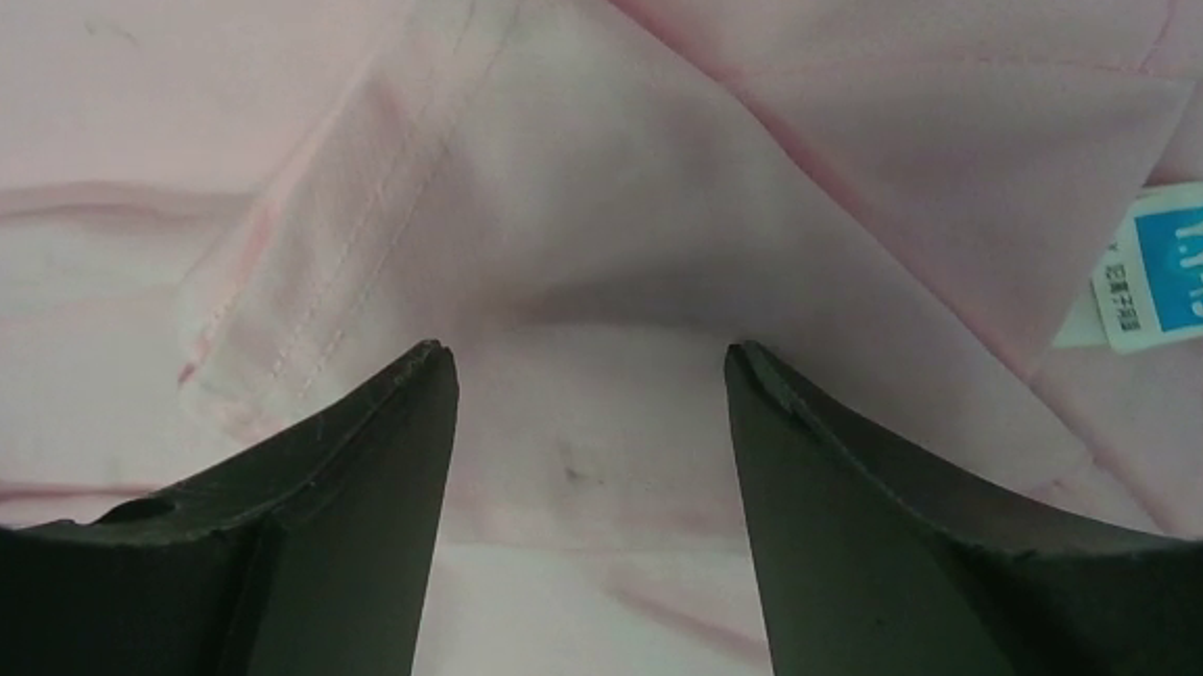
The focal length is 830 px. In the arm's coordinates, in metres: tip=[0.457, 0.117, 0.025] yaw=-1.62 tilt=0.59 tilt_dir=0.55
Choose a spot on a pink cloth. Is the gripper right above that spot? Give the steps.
Pink cloth: pixel (909, 17)
Where the gripper would land: (604, 337)
Offset right in the image ~ 0.046 m
Offset up in the image ~ 0.060 m
Image right, in the arm's axes = (cos(yaw), sin(yaw)) = (cos(-1.62), sin(-1.62)) = (-0.049, -0.999)
Image up, in the arm's axes = (-sin(yaw), cos(yaw)) = (0.999, -0.049)
Move = offset right * image right + offset up * image up = 0.046 * (-0.049, -0.999) + 0.060 * (0.999, -0.049) = (0.058, -0.049) m
Target = tip + move = (0.457, 0.117) + (0.058, -0.049) = (0.515, 0.068) m
Length of the move = sqrt(0.058**2 + (-0.049)**2) = 0.076 m
Lined up (within 0.02 m)? 0.076 >= 0.02, so no
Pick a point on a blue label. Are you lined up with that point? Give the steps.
Blue label: pixel (1193, 249)
Where the gripper would land: (604, 337)
Offset right in the image ~ 0.091 m
Offset up in the image ~ 0.028 m
Image right, in the arm's axes = (cos(yaw), sin(yaw)) = (cos(-1.62), sin(-1.62)) = (-0.049, -0.999)
Image up, in the arm's axes = (-sin(yaw), cos(yaw)) = (0.999, -0.049)
Move = offset right * image right + offset up * image up = 0.091 * (-0.049, -0.999) + 0.028 * (0.999, -0.049) = (0.024, -0.092) m
Target = tip + move = (0.457, 0.117) + (0.024, -0.092) = (0.481, 0.025) m
Length of the move = sqrt(0.024**2 + (-0.092)**2) = 0.095 m
Lined up (within 0.02 m)? 0.095 >= 0.02, so no
